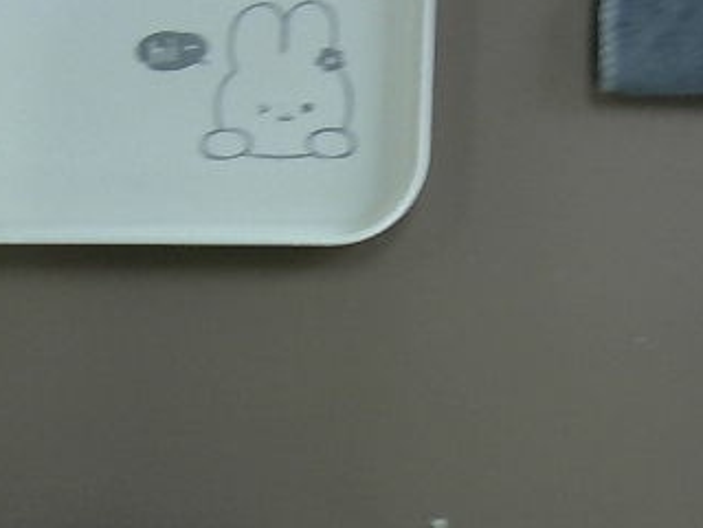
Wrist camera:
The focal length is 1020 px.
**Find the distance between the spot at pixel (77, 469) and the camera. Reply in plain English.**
The distance between the lens and the spot at pixel (77, 469) is 408 mm.

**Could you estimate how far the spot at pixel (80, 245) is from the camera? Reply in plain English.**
Along the camera's viewing axis, the spot at pixel (80, 245) is 423 mm out.

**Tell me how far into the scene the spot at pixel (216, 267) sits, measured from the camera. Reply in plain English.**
The spot at pixel (216, 267) is at a depth of 415 mm.

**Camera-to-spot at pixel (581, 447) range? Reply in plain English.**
The range from the camera to the spot at pixel (581, 447) is 383 mm.

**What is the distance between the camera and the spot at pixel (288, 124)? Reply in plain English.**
As far as I can tell, the spot at pixel (288, 124) is 418 mm from the camera.

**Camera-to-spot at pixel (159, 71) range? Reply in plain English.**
The depth at the spot at pixel (159, 71) is 429 mm.

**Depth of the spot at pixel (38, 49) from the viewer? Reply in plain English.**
The depth of the spot at pixel (38, 49) is 438 mm.

